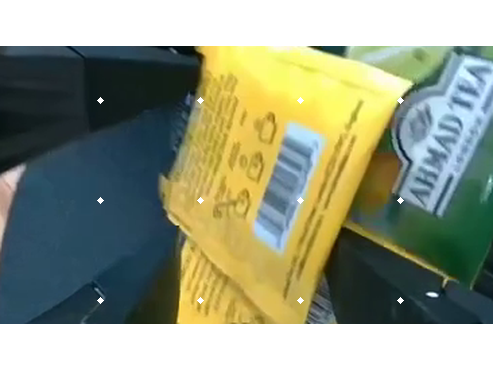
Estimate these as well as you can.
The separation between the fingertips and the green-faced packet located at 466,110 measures 5.5 cm.
